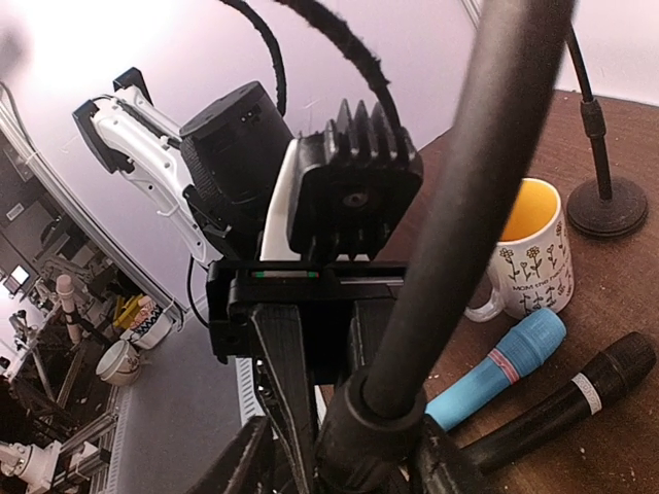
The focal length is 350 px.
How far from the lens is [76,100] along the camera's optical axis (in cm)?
54.2

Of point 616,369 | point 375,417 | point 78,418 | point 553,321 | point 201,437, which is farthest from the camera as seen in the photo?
point 78,418

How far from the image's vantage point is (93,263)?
109.7 cm

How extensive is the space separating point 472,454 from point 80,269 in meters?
1.374

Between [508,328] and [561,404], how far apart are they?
12.0 centimetres

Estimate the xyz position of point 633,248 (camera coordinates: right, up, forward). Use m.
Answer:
(0.326, -0.004, 0.284)

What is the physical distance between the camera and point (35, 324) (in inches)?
106.53

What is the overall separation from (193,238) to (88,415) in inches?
134.73

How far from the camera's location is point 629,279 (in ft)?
0.875

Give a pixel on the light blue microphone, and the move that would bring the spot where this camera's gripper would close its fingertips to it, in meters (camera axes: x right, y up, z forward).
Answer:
(500, 366), offset (0.142, -0.051, 0.174)

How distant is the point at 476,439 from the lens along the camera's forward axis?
0.850 feet

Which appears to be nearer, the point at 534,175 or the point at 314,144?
the point at 314,144

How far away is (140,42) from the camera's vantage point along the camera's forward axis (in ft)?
1.772

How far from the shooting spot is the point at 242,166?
0.590ft

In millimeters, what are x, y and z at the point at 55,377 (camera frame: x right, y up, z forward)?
(-2985, -1417, 2705)

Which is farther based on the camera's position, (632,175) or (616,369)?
(632,175)

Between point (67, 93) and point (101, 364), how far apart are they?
624mm

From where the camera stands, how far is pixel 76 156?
0.588 meters
